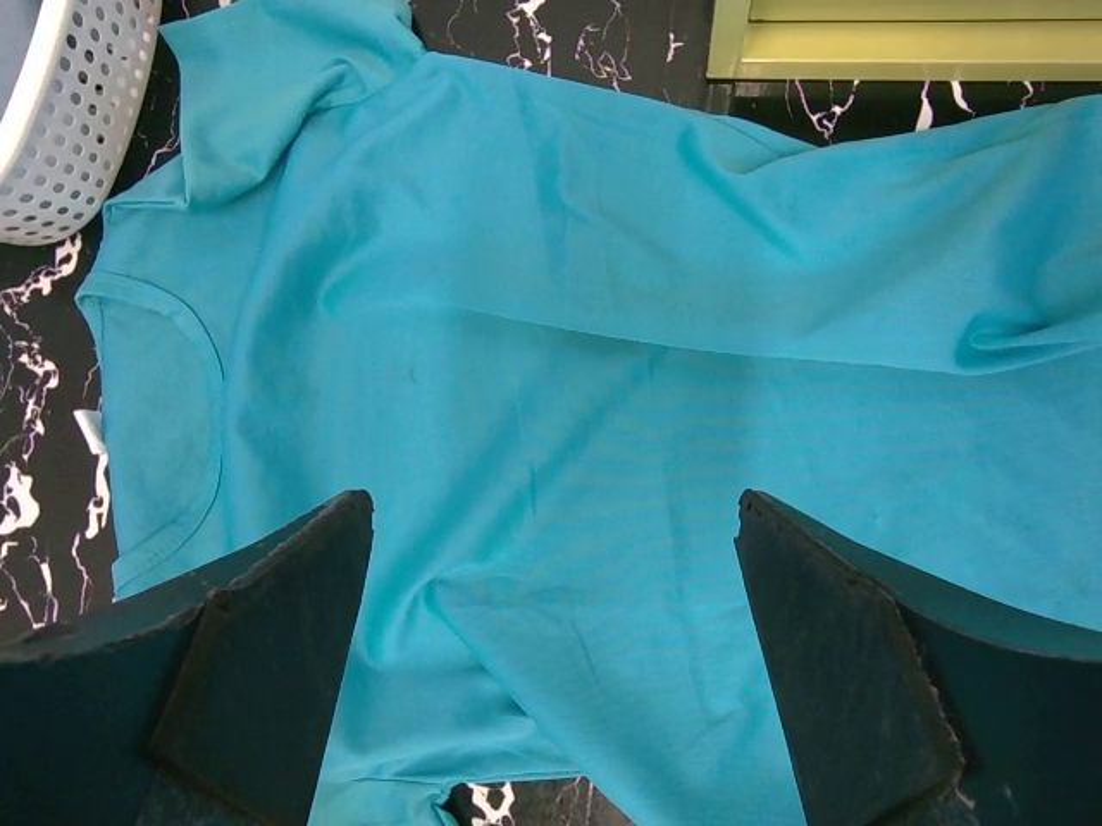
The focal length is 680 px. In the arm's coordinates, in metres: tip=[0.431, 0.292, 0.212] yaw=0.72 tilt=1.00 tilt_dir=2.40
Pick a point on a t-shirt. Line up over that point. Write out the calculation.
T-shirt: pixel (553, 314)
Where the gripper would land: (622, 503)
Offset right in the image ≈ -0.033 m
Offset up in the image ≈ 0.096 m
Image right, in the arm's axes = (cos(yaw), sin(yaw)) = (cos(0.72), sin(0.72)) = (0.752, 0.659)
Image up, in the arm's axes = (-sin(yaw), cos(yaw)) = (-0.659, 0.752)
Move = offset right × image right + offset up × image up = -0.033 × (0.752, 0.659) + 0.096 × (-0.659, 0.752) = (-0.088, 0.050) m
Target = tip + move = (0.431, 0.292) + (-0.088, 0.050) = (0.343, 0.342) m
Distance to move = √((-0.088)² + 0.050²) = 0.101 m
Lined up before the move (within 0.02 m)? 0.101 ≥ 0.02, so no
